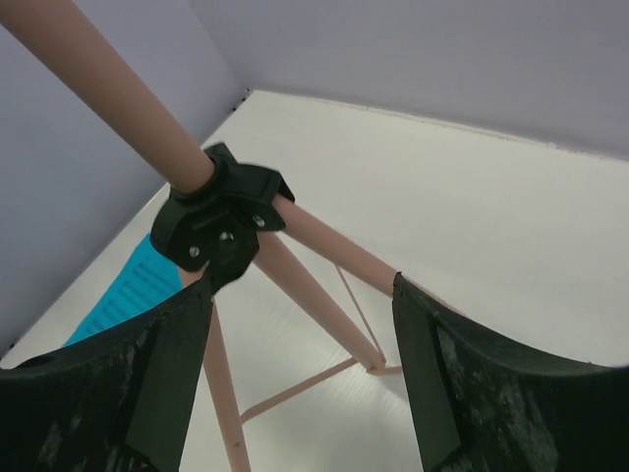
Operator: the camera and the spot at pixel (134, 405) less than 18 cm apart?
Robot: Yes
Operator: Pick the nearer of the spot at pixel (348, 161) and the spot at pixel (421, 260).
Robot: spot at pixel (421, 260)
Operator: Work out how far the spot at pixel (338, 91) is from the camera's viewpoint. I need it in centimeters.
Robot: 64
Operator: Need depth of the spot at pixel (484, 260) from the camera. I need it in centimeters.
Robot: 40
